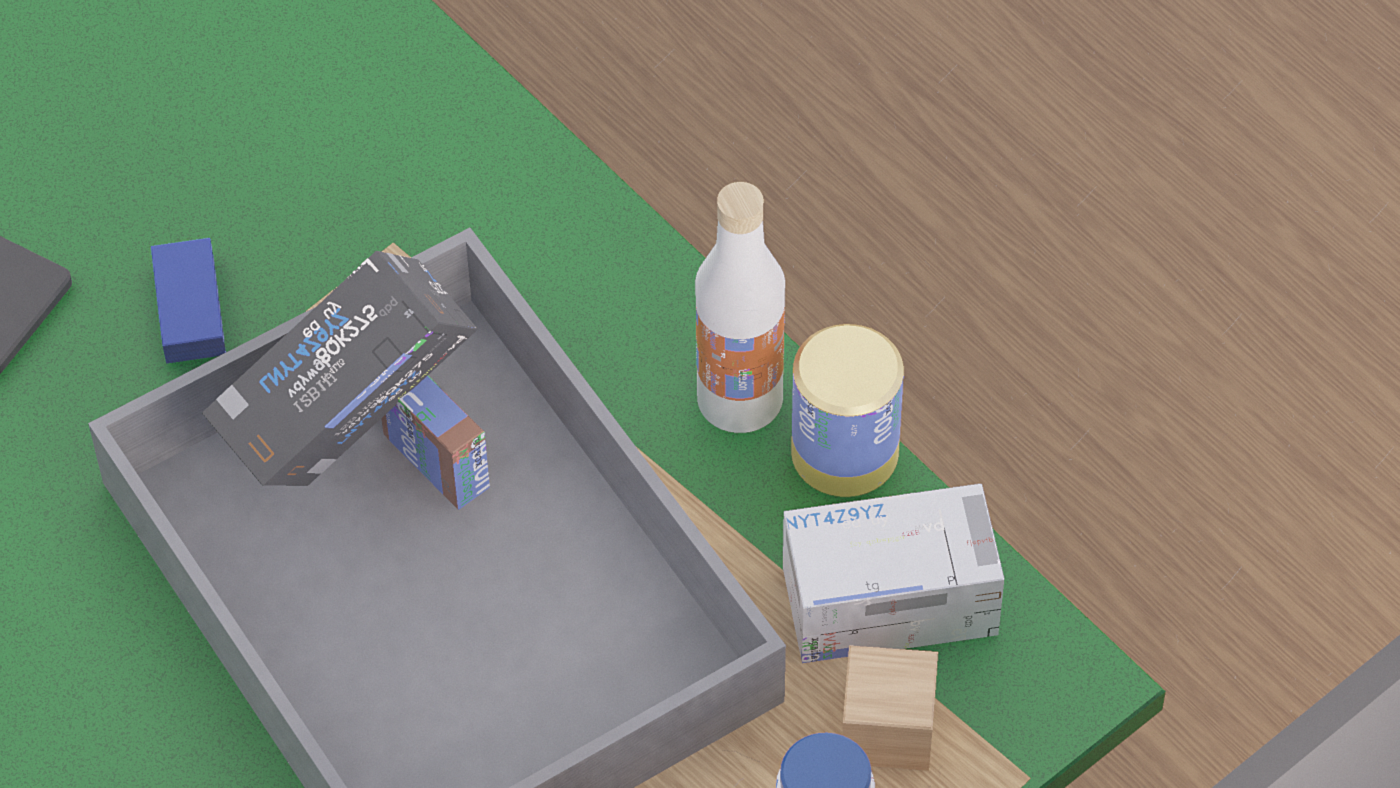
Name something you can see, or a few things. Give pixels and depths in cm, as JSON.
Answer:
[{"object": "block", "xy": [188, 300], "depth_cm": 280.5}, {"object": "bottle", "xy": [740, 318], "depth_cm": 265.3}]

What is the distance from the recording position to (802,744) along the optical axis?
247.0cm

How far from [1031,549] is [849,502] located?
1.063 metres

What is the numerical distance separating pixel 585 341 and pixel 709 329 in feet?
0.526

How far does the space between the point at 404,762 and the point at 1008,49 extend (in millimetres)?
1595

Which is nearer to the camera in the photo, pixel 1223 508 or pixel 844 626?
pixel 844 626

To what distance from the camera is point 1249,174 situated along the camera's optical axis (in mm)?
3926

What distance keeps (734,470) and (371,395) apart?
27.4 centimetres

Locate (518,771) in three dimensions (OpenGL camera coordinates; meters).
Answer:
(-0.119, -0.248, -2.618)

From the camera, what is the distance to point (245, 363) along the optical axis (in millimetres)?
2724

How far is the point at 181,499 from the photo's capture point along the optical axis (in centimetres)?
273.7

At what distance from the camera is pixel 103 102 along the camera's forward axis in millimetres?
2934

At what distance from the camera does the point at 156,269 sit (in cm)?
282.0

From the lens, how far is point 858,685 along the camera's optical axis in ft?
8.494

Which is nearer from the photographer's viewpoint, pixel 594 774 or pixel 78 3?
pixel 594 774

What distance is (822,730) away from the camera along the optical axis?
2637 mm

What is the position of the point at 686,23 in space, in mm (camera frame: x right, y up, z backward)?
(-14, 376, -4037)

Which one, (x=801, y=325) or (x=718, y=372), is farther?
(x=801, y=325)
